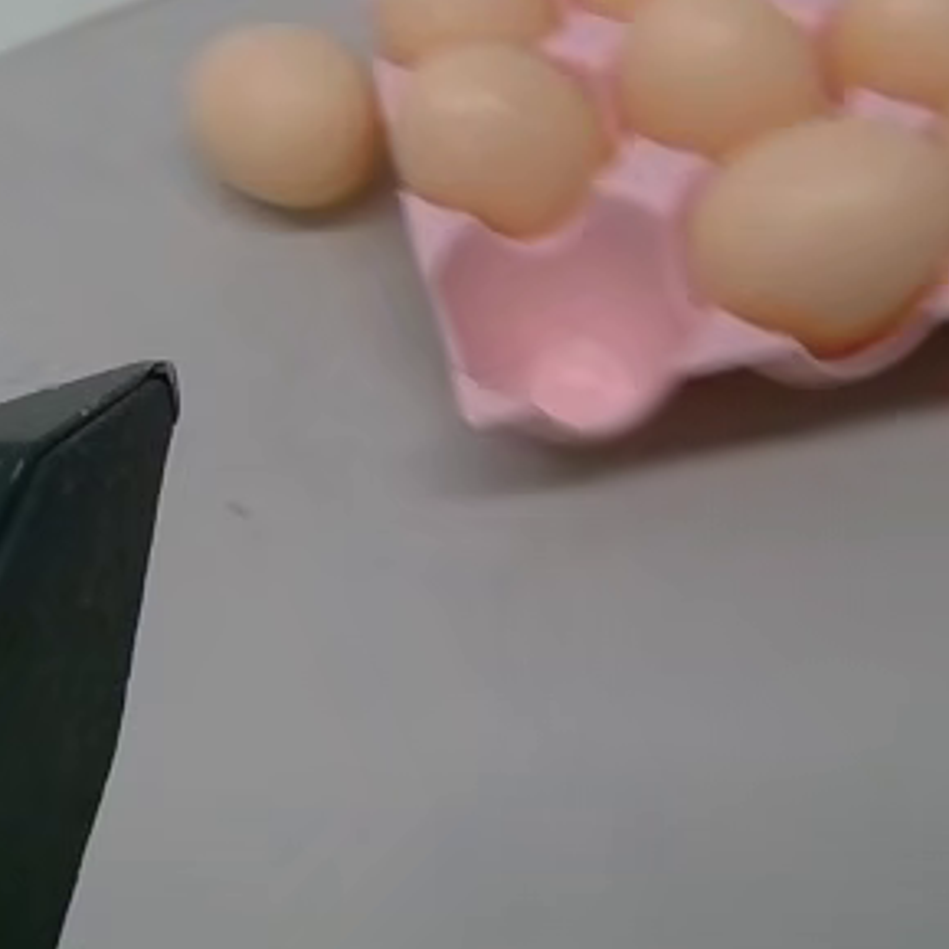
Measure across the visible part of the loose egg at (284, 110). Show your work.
Actual span ≈ 3.9 cm
Edge pixels: (284, 24), (284, 207)
Span in the image = 207 - 24 = 183 px
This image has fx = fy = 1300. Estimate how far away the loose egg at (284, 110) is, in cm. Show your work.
Depth = focal length · actual span / span in the image = 1300 · 3.9 / 183 = 27.7 cm
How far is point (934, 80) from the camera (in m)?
0.25
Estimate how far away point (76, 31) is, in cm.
33.4
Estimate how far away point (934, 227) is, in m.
0.22
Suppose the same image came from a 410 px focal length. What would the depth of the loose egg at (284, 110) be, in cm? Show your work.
Depth = focal length · actual span / span in the image = 410 · 3.9 / 183 = 8.7 cm
